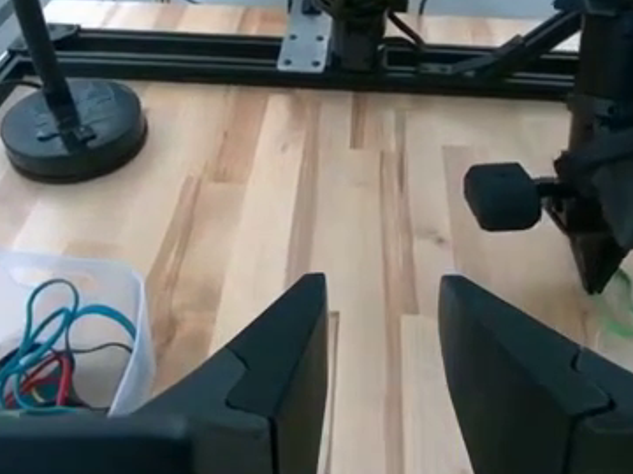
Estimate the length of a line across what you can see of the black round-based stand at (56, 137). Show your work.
Physical size: about 12.0 cm
Edge pixels: (9, 155), (141, 107)
Apparent size = sqrt((141 - 9)^2 + (155 - 107)^2) = 140 px
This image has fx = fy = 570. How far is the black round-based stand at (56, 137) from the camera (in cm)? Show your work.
Depth = focal length * physical size / apparent size = 570 * 12.0 / 140 = 48.9 cm
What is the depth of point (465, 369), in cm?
9.0
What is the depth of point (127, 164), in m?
0.52
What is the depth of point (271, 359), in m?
0.07
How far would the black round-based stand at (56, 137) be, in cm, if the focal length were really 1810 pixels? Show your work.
Depth = focal length * physical size / apparent size = 1810 * 12.0 / 140 = 155.1 cm
